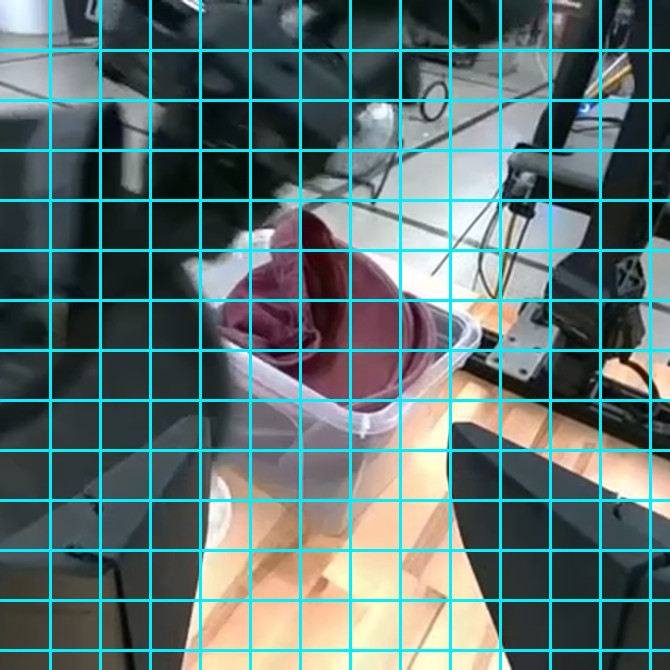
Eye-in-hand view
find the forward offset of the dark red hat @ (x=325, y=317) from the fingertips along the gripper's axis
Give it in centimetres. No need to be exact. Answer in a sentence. Depth-wise, along the approach, the dark red hat @ (x=325, y=317) lies in front of the fingers by 40cm.
